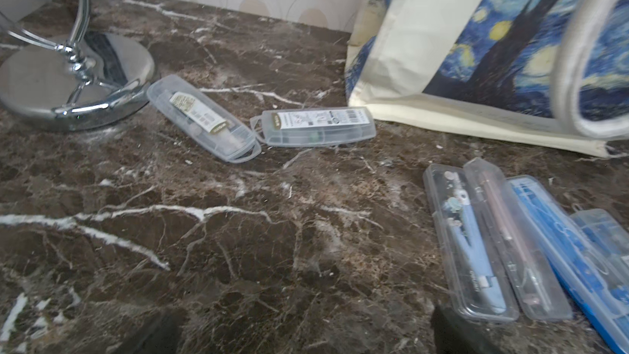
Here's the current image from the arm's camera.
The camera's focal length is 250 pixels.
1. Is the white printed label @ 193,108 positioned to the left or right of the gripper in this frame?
left
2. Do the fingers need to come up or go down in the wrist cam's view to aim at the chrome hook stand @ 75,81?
up
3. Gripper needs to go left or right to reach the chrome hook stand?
left
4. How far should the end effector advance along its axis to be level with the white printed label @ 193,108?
approximately 20.4 centimeters
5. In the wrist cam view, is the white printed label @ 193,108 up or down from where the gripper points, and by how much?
up: 2.9 centimeters
